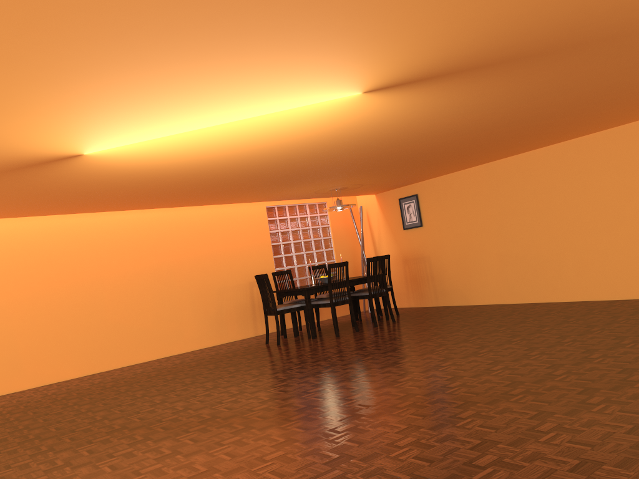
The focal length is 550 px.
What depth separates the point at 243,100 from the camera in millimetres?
2855

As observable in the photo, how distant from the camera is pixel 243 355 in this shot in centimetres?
571

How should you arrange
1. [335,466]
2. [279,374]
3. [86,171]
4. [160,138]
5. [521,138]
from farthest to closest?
[521,138] → [279,374] → [86,171] → [160,138] → [335,466]

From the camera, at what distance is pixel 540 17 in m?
2.34

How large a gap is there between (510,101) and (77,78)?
2.74 metres

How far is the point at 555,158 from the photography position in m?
6.00

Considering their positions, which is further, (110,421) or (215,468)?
(110,421)

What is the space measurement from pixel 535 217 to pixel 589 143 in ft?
3.25

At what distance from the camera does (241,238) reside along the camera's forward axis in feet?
24.1

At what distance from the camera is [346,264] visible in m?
6.19

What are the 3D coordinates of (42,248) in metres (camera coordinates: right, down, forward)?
(-2.96, 0.10, 5.90)

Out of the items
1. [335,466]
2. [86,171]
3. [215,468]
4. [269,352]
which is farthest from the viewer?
[269,352]

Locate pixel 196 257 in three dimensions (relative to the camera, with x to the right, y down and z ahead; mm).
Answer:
(-1544, 223, 6932)

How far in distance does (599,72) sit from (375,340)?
306 centimetres

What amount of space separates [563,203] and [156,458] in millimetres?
4958

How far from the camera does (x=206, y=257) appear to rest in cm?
701

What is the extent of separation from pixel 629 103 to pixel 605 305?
78.6 inches

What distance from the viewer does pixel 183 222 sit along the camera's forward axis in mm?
6891

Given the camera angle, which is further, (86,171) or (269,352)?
(269,352)

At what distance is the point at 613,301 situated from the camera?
18.2 feet

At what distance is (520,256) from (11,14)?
5.86 meters

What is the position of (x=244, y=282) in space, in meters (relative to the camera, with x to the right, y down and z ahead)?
(-0.98, 0.57, 7.29)

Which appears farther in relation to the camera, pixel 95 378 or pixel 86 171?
pixel 95 378
